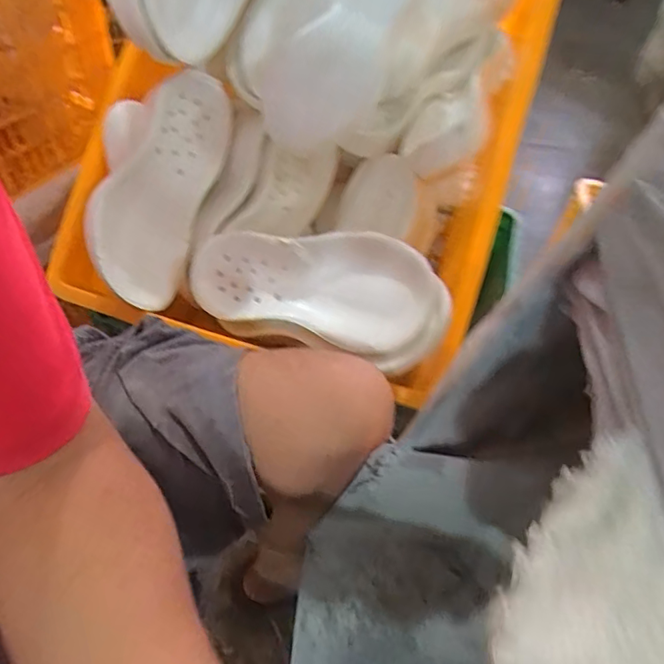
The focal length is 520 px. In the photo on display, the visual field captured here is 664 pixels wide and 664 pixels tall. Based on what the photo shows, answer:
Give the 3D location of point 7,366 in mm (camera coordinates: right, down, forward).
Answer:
(-148, 16, 235)

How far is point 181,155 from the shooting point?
63.1 cm

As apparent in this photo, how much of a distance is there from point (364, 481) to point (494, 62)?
56.7 centimetres

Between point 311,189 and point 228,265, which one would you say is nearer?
point 228,265

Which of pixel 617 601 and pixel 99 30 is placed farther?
pixel 99 30

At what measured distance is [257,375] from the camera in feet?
1.32

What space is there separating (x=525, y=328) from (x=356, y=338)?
271mm

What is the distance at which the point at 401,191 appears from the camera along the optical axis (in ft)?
2.18

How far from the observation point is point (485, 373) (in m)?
0.31

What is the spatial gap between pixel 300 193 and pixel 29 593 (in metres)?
0.57

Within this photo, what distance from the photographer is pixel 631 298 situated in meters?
0.16

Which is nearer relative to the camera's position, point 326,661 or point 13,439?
point 13,439

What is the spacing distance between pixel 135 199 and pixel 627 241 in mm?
542

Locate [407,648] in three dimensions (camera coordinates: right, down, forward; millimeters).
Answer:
(80, 336, 548)

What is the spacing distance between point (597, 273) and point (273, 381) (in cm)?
26.3

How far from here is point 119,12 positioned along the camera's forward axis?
51.9 cm

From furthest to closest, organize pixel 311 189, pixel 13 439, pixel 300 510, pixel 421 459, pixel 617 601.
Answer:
pixel 311 189 > pixel 300 510 > pixel 421 459 > pixel 13 439 > pixel 617 601

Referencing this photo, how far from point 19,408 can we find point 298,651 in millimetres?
427

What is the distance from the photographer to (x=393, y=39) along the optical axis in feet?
2.44

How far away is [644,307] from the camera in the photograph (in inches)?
6.16

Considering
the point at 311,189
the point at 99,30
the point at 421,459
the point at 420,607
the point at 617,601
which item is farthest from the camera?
the point at 99,30

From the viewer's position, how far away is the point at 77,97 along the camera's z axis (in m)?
0.87

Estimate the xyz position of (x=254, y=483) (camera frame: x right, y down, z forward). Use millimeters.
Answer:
(-60, 117, 396)
